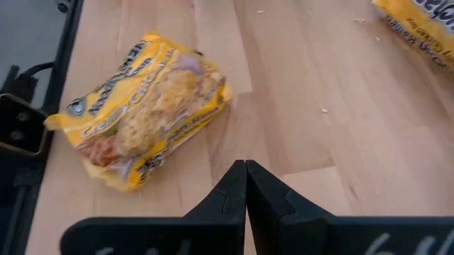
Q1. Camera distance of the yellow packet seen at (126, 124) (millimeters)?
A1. 165mm

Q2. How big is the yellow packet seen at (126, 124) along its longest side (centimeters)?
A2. 12.1cm

